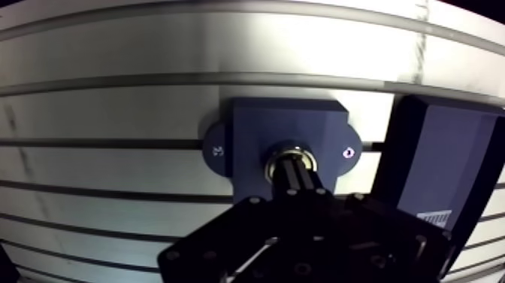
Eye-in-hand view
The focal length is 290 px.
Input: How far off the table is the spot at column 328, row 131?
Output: About 2.4 centimetres
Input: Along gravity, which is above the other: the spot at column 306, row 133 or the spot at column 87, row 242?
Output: The spot at column 306, row 133
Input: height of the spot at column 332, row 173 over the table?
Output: About 2.5 centimetres
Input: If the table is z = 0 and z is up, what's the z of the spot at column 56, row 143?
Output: About 0.0 centimetres
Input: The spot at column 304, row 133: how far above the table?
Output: About 2.4 centimetres
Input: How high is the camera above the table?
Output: About 19.2 centimetres
